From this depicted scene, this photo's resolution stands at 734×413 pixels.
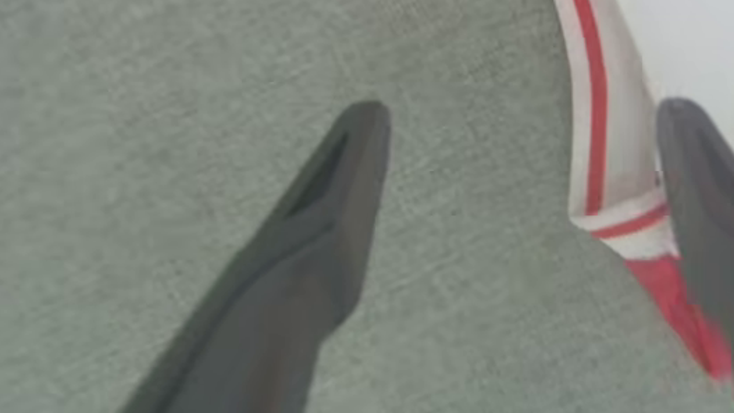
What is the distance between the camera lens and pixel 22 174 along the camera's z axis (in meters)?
0.196

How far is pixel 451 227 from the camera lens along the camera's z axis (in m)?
0.174

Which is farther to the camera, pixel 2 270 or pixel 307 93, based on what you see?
pixel 2 270

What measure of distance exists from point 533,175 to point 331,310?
0.290 feet

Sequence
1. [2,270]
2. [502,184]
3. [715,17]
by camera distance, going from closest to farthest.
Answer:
1. [715,17]
2. [502,184]
3. [2,270]

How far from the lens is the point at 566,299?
0.569 feet

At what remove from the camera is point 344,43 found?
0.555ft

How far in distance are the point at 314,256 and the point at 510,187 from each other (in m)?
0.093

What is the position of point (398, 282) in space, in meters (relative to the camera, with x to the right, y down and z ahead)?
(0.008, 0.019, 0.181)

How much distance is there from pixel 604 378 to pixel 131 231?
0.124 m

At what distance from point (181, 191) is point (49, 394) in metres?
0.065

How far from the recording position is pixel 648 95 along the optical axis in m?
0.150

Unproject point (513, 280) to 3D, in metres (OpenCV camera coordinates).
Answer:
(0.036, 0.019, 0.174)

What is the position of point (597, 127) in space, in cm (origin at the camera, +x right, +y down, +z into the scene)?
(5.4, -1.8, 15.9)

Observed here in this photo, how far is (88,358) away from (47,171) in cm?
4.8

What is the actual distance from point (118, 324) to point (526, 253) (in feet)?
0.341

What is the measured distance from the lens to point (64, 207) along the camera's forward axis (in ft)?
0.641

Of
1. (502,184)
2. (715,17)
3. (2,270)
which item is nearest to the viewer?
(715,17)

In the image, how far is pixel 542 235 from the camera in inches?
6.69

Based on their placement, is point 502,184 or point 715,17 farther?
point 502,184

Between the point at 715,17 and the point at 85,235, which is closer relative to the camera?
the point at 715,17

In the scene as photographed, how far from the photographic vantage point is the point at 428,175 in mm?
172

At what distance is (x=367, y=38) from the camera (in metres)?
0.167
